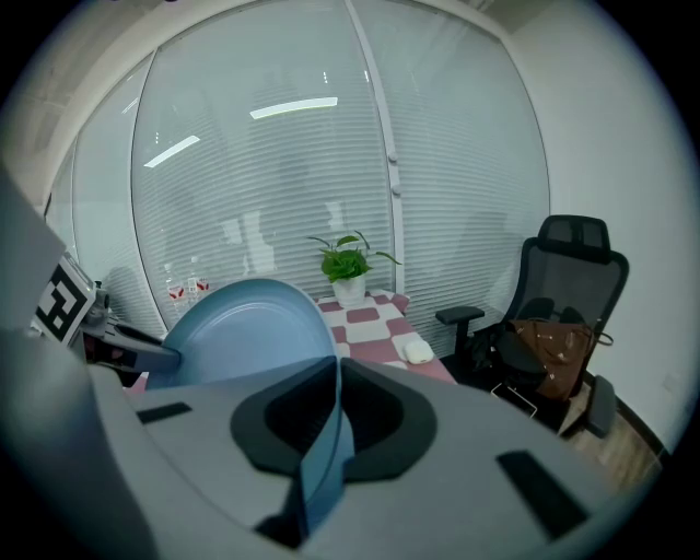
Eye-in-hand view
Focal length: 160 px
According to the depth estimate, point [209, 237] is 0.489 m from the camera.
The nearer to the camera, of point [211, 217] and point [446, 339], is point [211, 217].
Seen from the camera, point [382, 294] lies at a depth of 0.524 m.
